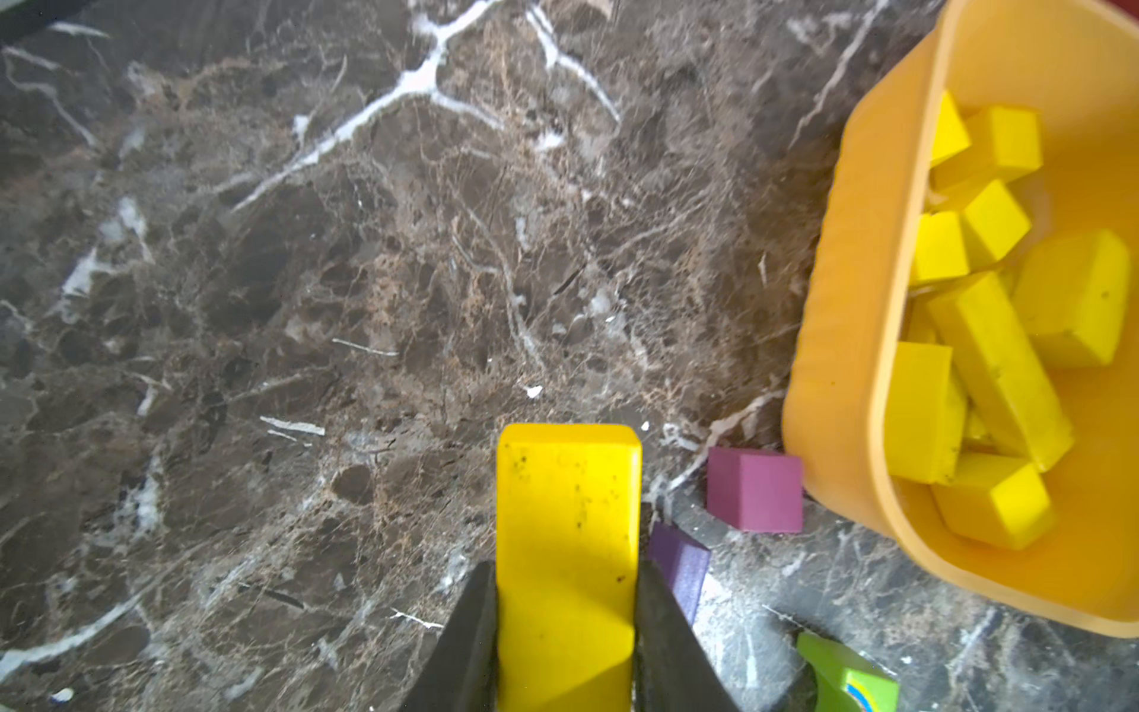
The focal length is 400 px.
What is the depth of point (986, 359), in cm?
19.0
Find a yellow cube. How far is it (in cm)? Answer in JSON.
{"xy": [994, 505], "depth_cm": 18.6}
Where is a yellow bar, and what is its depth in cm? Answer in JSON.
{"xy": [567, 468], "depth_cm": 8.1}
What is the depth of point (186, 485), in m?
0.162
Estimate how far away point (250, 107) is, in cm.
17.9
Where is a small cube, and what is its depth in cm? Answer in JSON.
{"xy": [753, 478], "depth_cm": 17.0}
